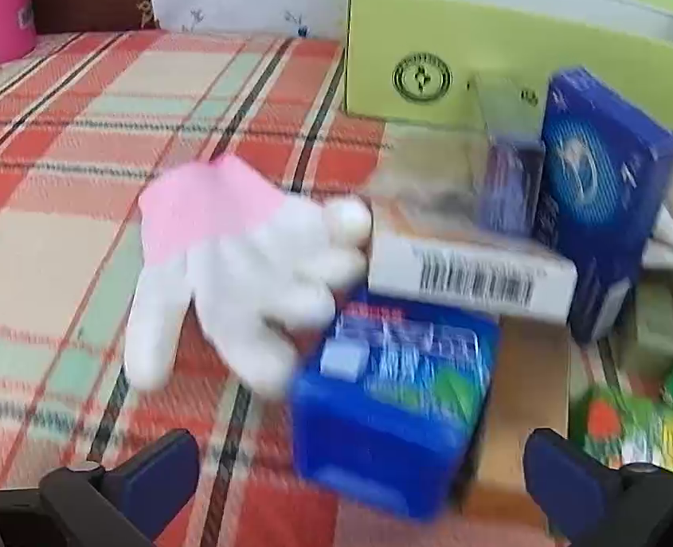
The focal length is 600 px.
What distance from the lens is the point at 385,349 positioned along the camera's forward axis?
18.0cm

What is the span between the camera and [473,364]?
0.584ft

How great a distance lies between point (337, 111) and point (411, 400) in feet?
0.84

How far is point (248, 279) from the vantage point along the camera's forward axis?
262 mm

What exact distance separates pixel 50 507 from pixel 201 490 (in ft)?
0.40

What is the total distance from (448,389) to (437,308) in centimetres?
3.2

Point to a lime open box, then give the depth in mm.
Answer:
(535, 30), 312 mm

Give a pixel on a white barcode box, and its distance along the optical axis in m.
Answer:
[468,269], 0.181 m

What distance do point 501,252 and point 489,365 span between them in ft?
0.12

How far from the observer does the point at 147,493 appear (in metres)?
0.11

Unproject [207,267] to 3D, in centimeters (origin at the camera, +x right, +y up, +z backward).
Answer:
(-5.8, 0.3, -26.4)

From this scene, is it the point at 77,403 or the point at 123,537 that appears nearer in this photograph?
the point at 123,537

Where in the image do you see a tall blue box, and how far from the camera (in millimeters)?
(602, 198), 209 millimeters

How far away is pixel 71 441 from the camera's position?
0.20 m

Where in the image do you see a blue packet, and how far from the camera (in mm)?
(395, 397), 167 mm

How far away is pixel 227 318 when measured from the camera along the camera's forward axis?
0.792ft

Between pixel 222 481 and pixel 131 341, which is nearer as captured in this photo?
pixel 222 481

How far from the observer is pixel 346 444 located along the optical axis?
0.568 ft

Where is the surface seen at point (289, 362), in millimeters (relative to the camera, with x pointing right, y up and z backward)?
(-18, -33, -220)

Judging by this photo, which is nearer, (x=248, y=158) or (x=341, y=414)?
(x=341, y=414)

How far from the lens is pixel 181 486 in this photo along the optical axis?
0.12m
